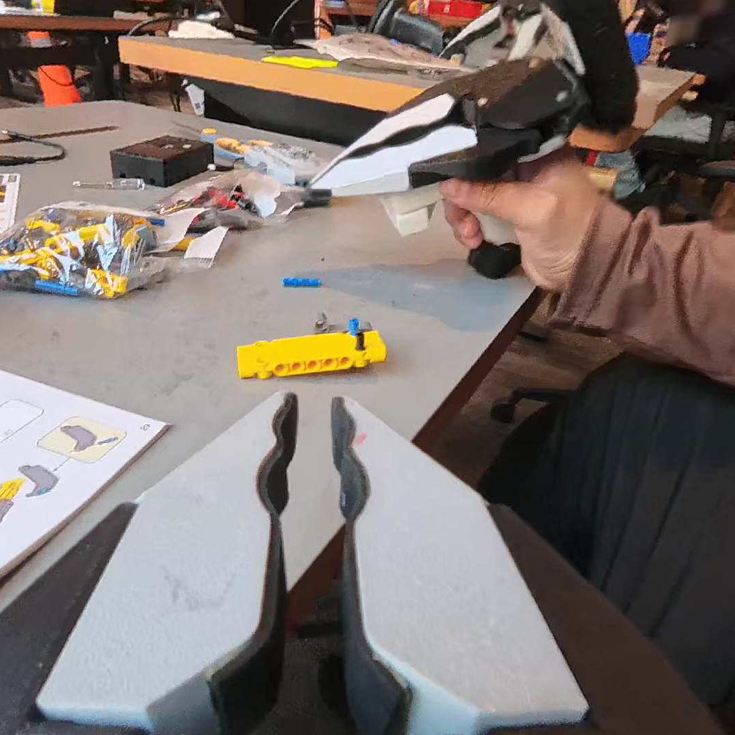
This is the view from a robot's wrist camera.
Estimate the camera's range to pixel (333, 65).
Approximately 818 millimeters.
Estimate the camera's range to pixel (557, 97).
Approximately 347 millimeters.
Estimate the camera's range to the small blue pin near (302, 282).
Approximately 378 millimeters.
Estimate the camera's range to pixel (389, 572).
Approximately 78 millimeters.
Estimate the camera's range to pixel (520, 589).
Approximately 77 millimeters.
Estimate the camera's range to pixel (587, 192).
Approximately 376 millimeters.
